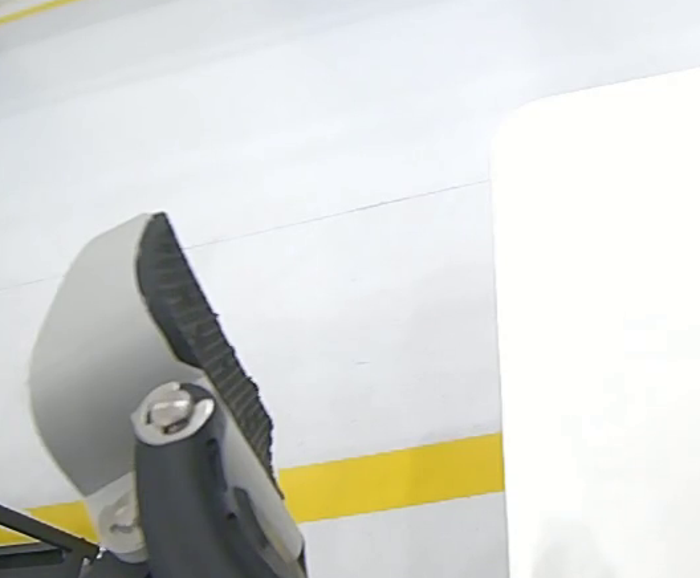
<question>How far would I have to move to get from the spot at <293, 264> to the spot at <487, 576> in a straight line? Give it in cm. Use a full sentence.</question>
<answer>Going straight from the spot at <293, 264> to the spot at <487, 576> covers 78 cm.</answer>
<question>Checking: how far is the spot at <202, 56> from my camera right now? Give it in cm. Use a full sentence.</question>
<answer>The z-distance from the camera to the spot at <202, 56> is 224 cm.</answer>
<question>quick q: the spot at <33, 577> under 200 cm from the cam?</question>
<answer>yes</answer>
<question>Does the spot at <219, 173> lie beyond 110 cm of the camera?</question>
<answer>yes</answer>
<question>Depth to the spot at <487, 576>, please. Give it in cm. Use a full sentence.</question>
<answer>The spot at <487, 576> sits 92 cm from the camera.</answer>
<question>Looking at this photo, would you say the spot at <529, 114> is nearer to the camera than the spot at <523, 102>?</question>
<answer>yes</answer>
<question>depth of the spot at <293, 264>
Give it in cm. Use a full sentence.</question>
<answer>The camera is separated from the spot at <293, 264> by 147 cm.</answer>
